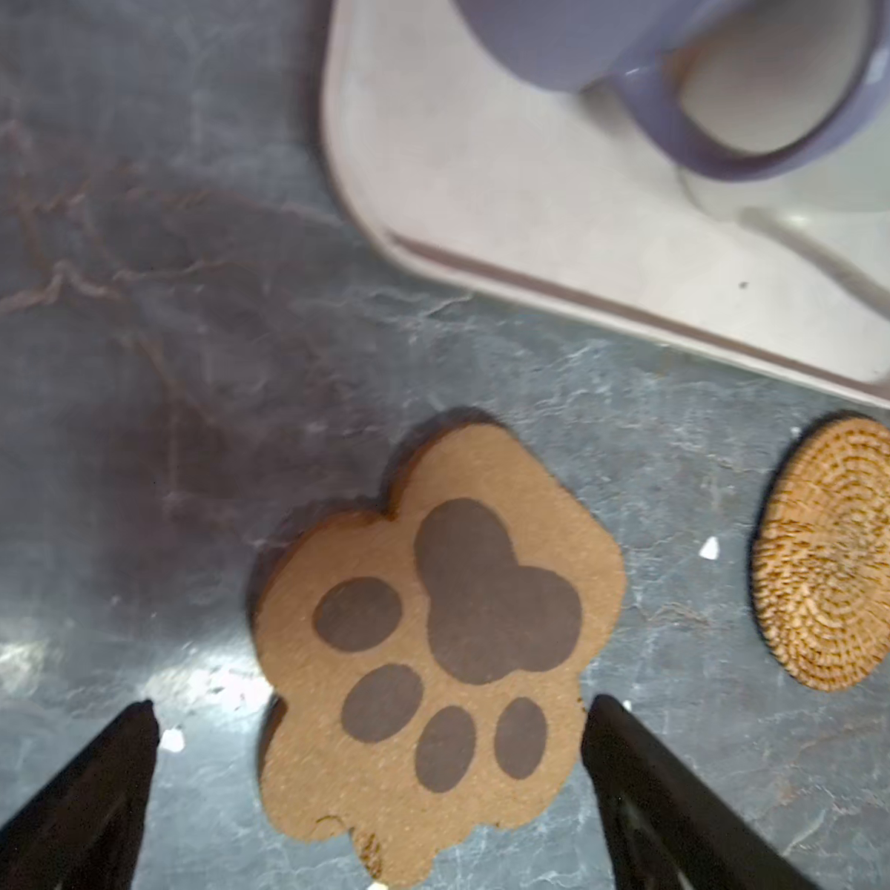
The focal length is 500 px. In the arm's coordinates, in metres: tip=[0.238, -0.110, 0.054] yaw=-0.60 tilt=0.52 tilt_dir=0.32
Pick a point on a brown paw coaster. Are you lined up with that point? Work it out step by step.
Brown paw coaster: at (432, 622)
Spot straight below the gripper: (314, 635)
Offset right in the picture ≈ 0.035 m
Offset up in the picture ≈ -0.002 m
Picture right, in the arm's axes = (cos(yaw), sin(yaw)) = (cos(-0.60), sin(-0.60)) = (0.825, -0.565)
Picture up, in the arm's axes = (-sin(yaw), cos(yaw)) = (0.565, 0.825)
Move = offset right × picture right + offset up × picture up = 0.035 × (0.825, -0.565) + (-0.002) × (0.565, 0.825) = (0.028, -0.021) m
Goal = tip + move = (0.238, -0.110) + (0.028, -0.021) = (0.266, -0.131) m
Length of the move = √(0.028² + (-0.021)²) = 0.035 m
Lined up (within 0.02 m)? 0.035 ≥ 0.02, so no
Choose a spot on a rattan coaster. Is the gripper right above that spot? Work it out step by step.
Rattan coaster: at (838, 558)
Spot straight below the gripper: (314, 635)
Offset right in the picture ≈ 0.220 m
Offset up in the picture ≈ -0.002 m
Picture right, in the arm's axes = (cos(yaw), sin(yaw)) = (cos(-0.60), sin(-0.60)) = (0.825, -0.565)
Picture up, in the arm's axes = (-sin(yaw), cos(yaw)) = (0.565, 0.825)
Move = offset right × picture right + offset up × picture up = 0.220 × (0.825, -0.565) + (-0.002) × (0.565, 0.825) = (0.180, -0.126) m
Goal = tip + move = (0.238, -0.110) + (0.180, -0.126) = (0.418, -0.236) m
Length of the move = √(0.180² + (-0.126)²) = 0.220 m
Lined up (within 0.02 m)? 0.220 ≥ 0.02, so no
